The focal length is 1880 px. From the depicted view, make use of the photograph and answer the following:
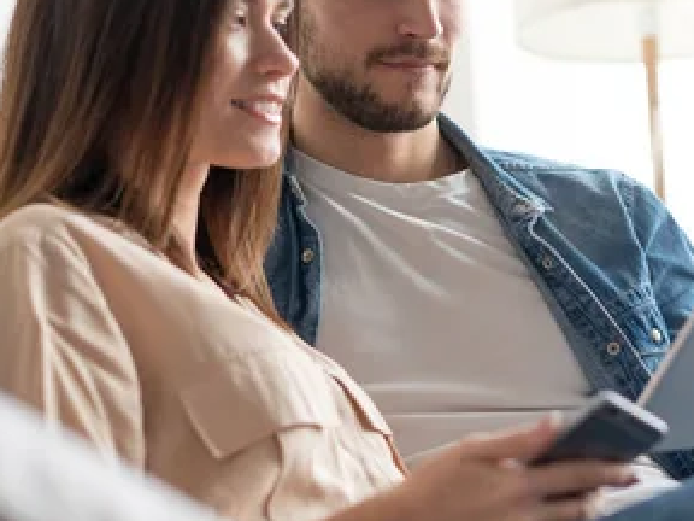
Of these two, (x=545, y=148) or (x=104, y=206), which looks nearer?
(x=104, y=206)

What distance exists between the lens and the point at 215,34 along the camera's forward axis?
1374 mm

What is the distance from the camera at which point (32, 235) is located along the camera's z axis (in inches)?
46.5

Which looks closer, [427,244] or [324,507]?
[324,507]

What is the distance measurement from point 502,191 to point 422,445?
1.03 feet

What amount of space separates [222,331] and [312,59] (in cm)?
84

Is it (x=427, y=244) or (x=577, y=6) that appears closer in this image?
(x=427, y=244)

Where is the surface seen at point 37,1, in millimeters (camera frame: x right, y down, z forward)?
(-220, -185, 1362)

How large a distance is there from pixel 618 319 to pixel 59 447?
4.69 feet

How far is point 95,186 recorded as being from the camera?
4.44ft

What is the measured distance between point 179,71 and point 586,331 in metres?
0.61

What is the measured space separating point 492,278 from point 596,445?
84cm

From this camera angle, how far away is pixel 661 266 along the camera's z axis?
1.94 metres

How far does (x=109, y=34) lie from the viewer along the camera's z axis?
133cm

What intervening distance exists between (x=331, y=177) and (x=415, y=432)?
324 mm

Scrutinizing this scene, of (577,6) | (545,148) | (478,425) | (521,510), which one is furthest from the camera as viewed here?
(545,148)

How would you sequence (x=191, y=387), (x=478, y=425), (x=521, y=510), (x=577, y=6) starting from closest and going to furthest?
(x=521, y=510), (x=191, y=387), (x=478, y=425), (x=577, y=6)

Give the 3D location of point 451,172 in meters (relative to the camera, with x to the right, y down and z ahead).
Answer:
(0.11, -0.09, 2.00)

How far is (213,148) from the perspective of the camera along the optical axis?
143 cm

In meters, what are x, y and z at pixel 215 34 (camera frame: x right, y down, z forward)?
(-0.09, -0.16, 1.37)

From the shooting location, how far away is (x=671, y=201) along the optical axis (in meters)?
3.22

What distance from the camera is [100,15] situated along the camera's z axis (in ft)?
4.36

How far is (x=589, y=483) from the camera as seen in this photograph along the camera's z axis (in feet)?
3.34
